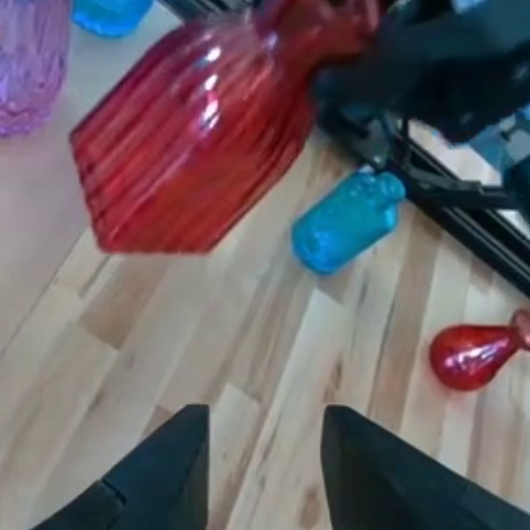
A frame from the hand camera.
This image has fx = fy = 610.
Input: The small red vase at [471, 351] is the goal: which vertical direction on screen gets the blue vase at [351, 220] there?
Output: down
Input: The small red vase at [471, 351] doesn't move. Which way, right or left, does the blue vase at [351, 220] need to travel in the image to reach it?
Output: right
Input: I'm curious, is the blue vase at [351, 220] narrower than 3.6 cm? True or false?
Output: false
